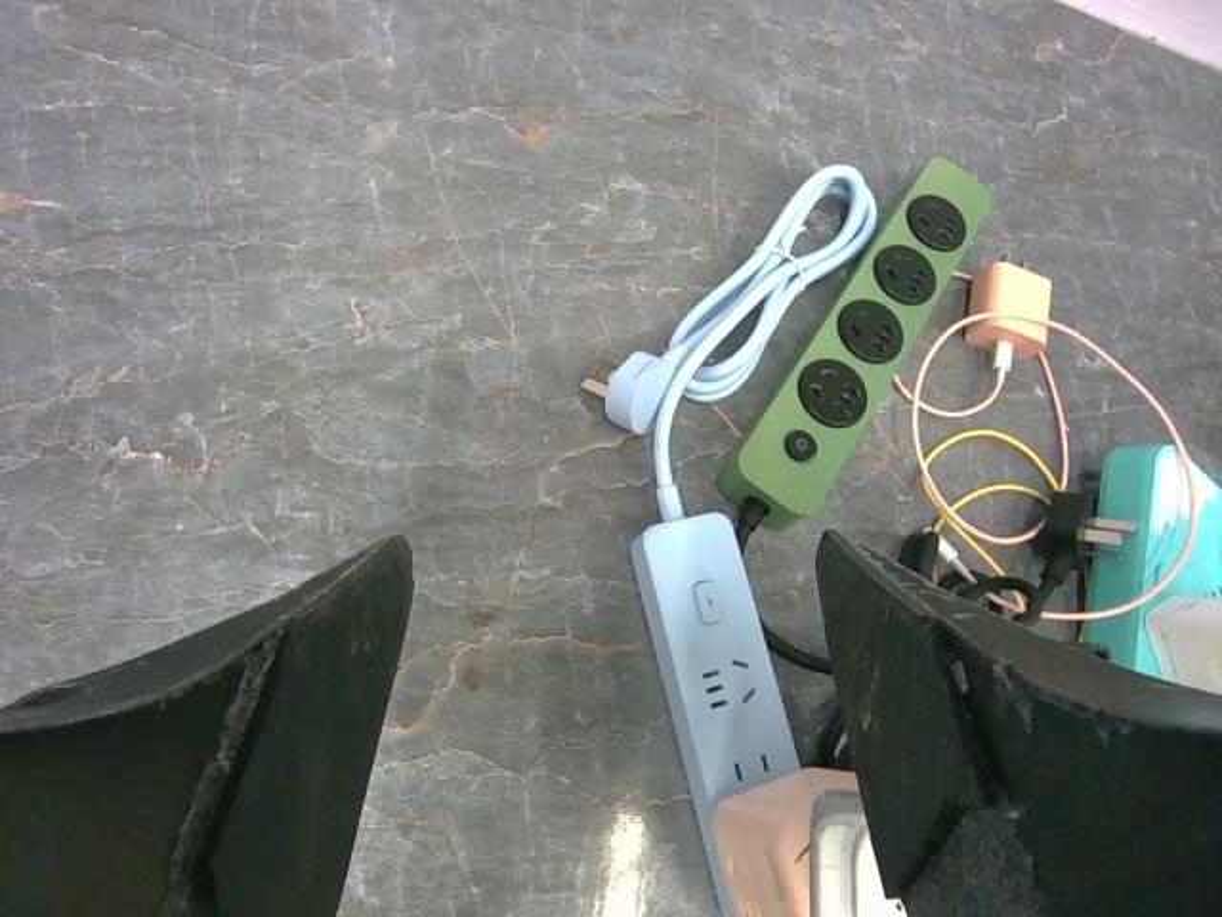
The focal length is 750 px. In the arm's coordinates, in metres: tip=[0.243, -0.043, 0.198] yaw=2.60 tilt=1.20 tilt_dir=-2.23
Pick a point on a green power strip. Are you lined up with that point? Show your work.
Green power strip: at (799, 444)
Spot straight below the gripper: (496, 632)
Gap right in the picture ~ 0.135 m
Gap up in the picture ~ 0.087 m
Picture right, in the arm's axes = (cos(yaw), sin(yaw)) = (cos(2.60), sin(2.60)) = (-0.857, 0.516)
Picture up, in the arm's axes = (-sin(yaw), cos(yaw)) = (-0.516, -0.857)
Move = gap right * picture right + gap up * picture up = 0.135 * (-0.857, 0.516) + 0.087 * (-0.516, -0.857) = (-0.161, -0.005) m
Target = tip + move = (0.243, -0.043) + (-0.161, -0.005) = (0.082, -0.048) m
Distance to move = sqrt((-0.161)**2 + (-0.005)**2) = 0.161 m
Lined up (within 0.02 m)? 0.161 >= 0.02, so no
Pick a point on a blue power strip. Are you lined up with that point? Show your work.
Blue power strip: at (1142, 488)
Spot straight below the gripper: (496, 632)
Gap right in the picture ~ 0.334 m
Gap up in the picture ~ 0.076 m
Picture right, in the arm's axes = (cos(yaw), sin(yaw)) = (cos(2.60), sin(2.60)) = (-0.857, 0.516)
Picture up, in the arm's axes = (-sin(yaw), cos(yaw)) = (-0.516, -0.857)
Move = gap right * picture right + gap up * picture up = 0.334 * (-0.857, 0.516) + 0.076 * (-0.516, -0.857) = (-0.325, 0.107) m
Target = tip + move = (0.243, -0.043) + (-0.325, 0.107) = (-0.082, 0.064) m
Distance to move = sqrt((-0.325)**2 + 0.107**2) = 0.342 m
Lined up (within 0.02 m)? 0.342 >= 0.02, so no
